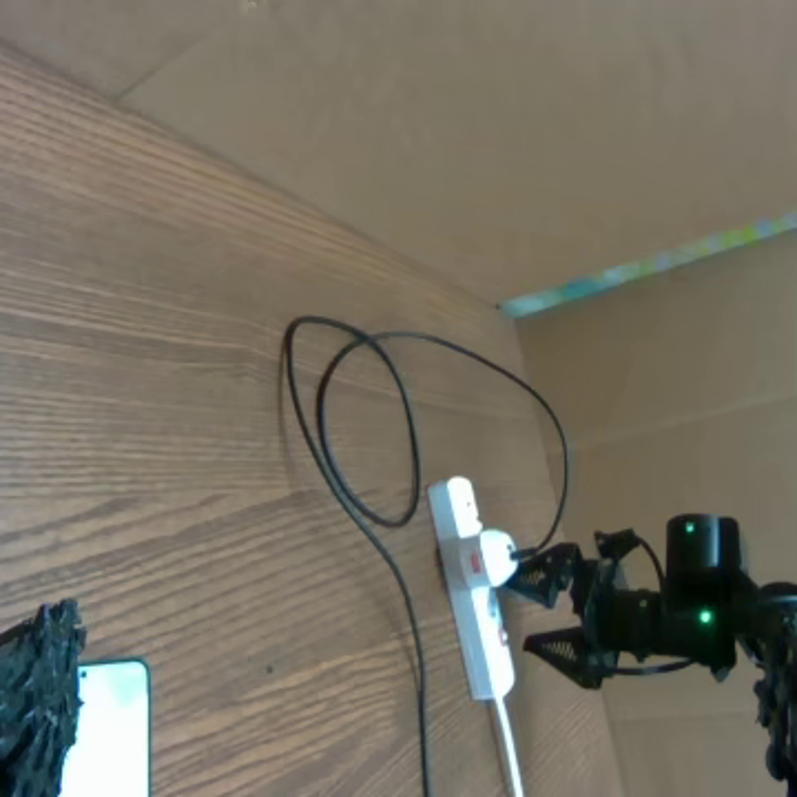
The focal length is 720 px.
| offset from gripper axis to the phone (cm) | left by 14.6 / down by 21.8 |
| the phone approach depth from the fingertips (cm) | 15.0 |
